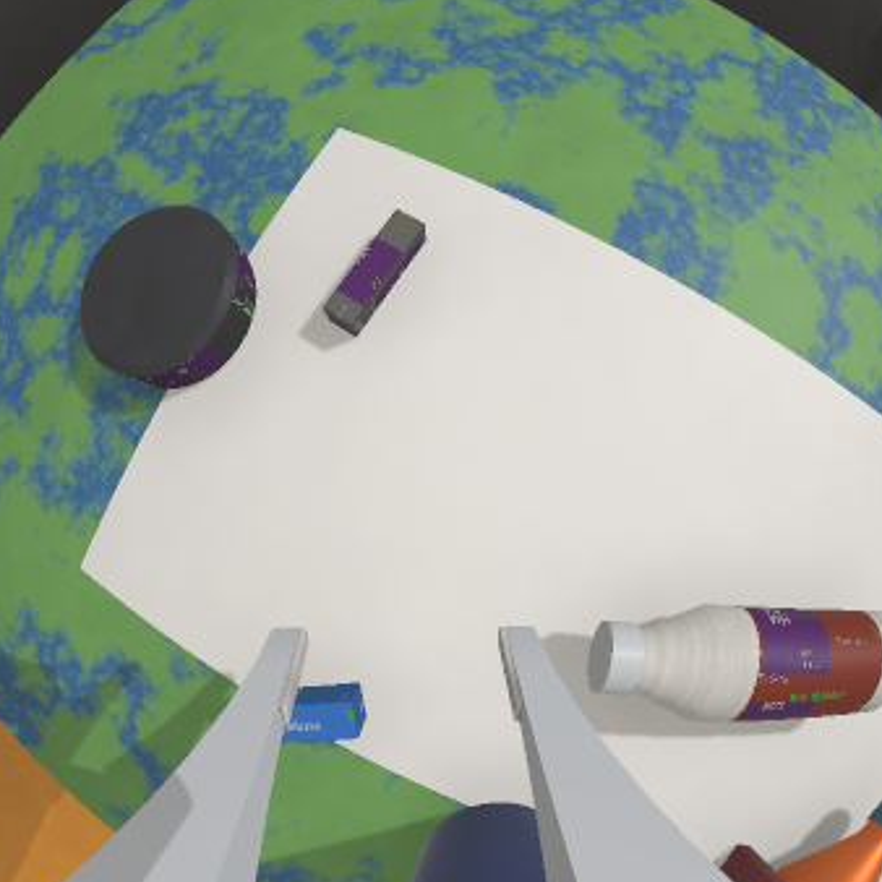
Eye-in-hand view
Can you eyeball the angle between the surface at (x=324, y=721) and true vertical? 90 deg
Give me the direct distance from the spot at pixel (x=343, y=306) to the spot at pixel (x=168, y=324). 7.7 centimeters
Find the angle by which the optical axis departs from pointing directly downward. 7 deg
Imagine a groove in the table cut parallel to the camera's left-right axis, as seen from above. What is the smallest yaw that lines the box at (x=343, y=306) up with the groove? 57 deg
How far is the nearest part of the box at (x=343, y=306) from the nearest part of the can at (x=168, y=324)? 3.7 centimeters
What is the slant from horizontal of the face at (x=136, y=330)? 0 deg
